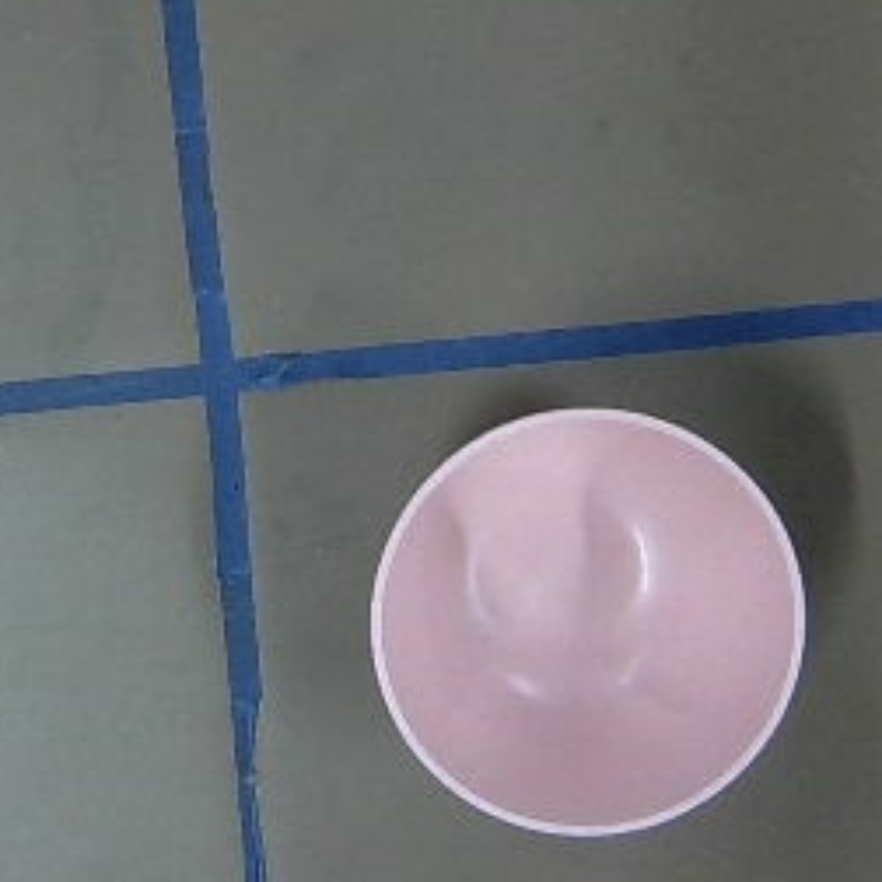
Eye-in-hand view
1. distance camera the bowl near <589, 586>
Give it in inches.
19.5
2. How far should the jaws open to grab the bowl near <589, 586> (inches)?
4.7
